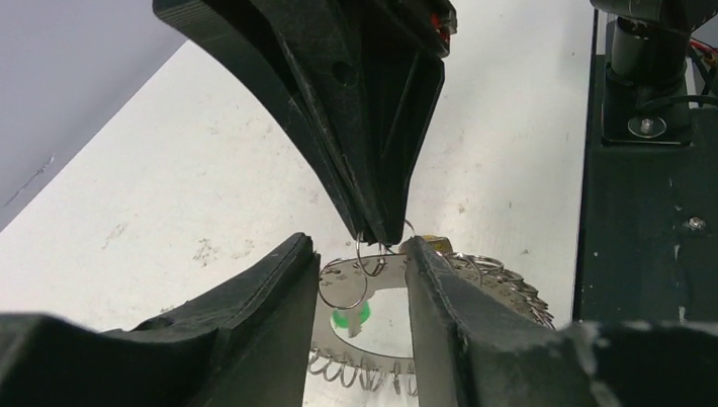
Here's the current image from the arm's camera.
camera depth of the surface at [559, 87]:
46 centimetres
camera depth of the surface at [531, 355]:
3 centimetres
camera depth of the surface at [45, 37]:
66 centimetres
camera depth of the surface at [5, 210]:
64 centimetres
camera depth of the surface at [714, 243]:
31 centimetres
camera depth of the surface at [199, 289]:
43 centimetres
